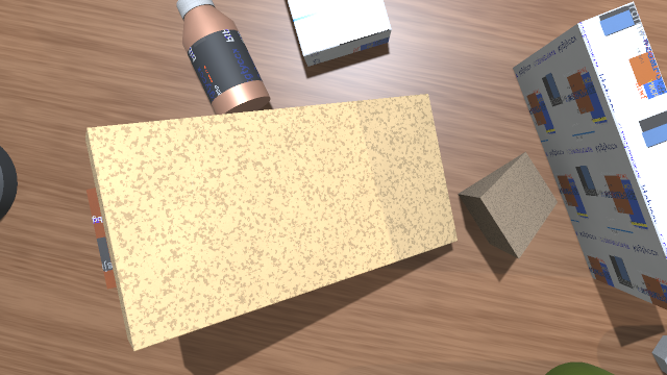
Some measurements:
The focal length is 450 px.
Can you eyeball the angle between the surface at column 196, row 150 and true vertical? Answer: 56 degrees
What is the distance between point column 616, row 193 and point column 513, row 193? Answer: 7.2 cm
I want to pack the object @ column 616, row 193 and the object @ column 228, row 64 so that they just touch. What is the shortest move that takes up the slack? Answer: 21.6 cm
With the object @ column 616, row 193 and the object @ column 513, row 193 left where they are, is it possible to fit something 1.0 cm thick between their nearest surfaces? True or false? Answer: False
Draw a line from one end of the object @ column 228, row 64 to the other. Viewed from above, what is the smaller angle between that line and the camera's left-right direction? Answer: 64 degrees
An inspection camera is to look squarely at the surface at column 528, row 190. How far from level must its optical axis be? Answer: 44 degrees
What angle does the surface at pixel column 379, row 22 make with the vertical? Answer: 90 degrees
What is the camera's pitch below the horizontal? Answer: 87 degrees
